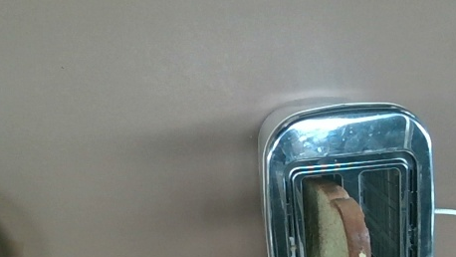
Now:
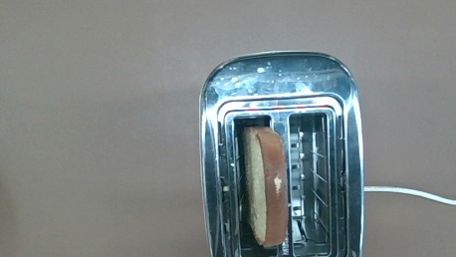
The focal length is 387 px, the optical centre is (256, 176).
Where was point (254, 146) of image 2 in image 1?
[328, 210]
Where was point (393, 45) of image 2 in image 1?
[439, 64]
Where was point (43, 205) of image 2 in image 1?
[78, 244]
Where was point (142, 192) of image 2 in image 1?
[182, 226]
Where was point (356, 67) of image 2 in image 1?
[401, 88]
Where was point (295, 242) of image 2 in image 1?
out of view
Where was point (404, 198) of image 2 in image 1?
[448, 219]
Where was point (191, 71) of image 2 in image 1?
[228, 99]
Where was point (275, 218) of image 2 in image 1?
out of view
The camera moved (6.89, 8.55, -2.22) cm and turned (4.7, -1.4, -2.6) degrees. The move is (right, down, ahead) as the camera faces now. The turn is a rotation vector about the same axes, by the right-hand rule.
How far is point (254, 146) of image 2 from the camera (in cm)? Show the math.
Same point in image 1: (328, 210)
Lens distortion: small
Without the rotation = (328, 210) rotated by (-4.7, 1.4, 2.6) degrees = (336, 246)
Disparity in y = 246 - 146 = 100 px
Pixels from centre = 246 - 176 = 70 px
Depth = (focal length * move down - pixels from centre * move ahead) / disparity = (387 * 8.55 - 70 * (-2.22)) / 100 = (3308.85 - (-155.4)) / 100 = 3464.25 / 100 = 34.6 cm
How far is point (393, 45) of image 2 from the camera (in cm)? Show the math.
Same point in image 1: (439, 64)
Lens distortion: small
Without the rotation = (439, 64) rotated by (-4.7, 1.4, 2.6) degrees = (451, 105)
Disparity in y = 105 - 45 = 60 px
Pixels from centre = 105 - 176 = -71 px
Depth = (focal length * move down - pixels from centre * move ahead) / disparity = (387 * 8.55 - (-71) * (-2.22)) / 60 = (3308.85 - 157.62) / 60 = 3151.23 / 60 = 52.5 cm
